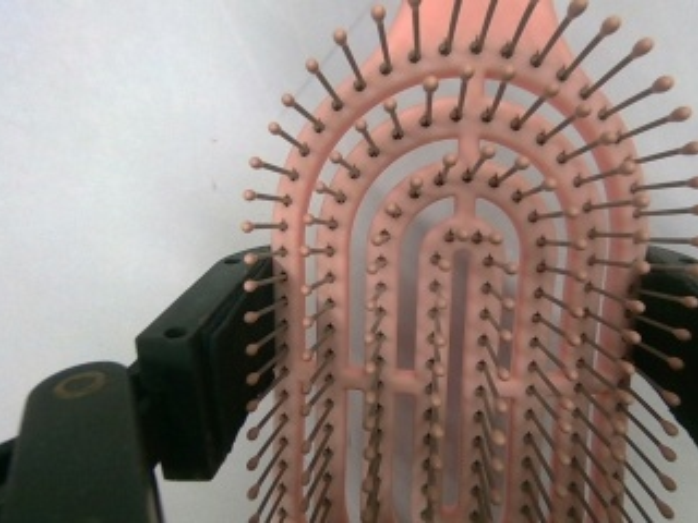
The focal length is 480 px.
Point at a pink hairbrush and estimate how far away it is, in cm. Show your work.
Position in the image: (480, 395)
Edge pixels: (277, 262), (644, 259)
Span in the image = sqrt((644 - 277)^2 + (262 - 259)^2) = 367 px
Actual span ≈ 6.3 cm
Depth = focal length * actual span / span in the image = 480 * 6.3 / 367 = 8.2 cm
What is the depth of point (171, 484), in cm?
12.5
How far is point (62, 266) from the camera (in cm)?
13.5
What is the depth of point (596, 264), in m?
0.081
